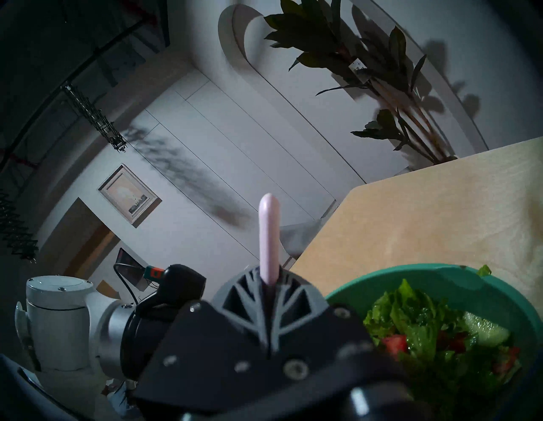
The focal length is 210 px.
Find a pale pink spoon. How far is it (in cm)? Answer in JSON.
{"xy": [267, 235], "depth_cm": 9.5}
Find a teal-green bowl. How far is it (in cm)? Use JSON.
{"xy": [441, 273], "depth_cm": 12.4}
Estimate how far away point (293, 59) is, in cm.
163.9
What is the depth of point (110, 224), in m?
2.003
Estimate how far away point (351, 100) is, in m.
1.579
